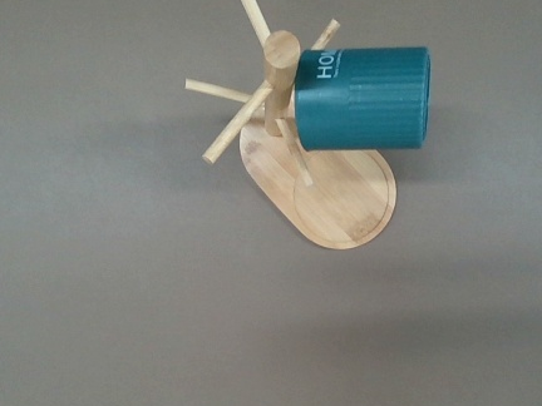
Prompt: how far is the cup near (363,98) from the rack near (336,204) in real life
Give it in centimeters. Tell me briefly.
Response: Roughly 25.8 cm.

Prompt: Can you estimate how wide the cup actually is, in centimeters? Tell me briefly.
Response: Somewhere near 9.9 cm.

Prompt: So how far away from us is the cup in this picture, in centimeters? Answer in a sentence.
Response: It's 35.7 cm away.

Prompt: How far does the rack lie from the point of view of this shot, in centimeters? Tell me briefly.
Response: Approximately 61.0 cm.

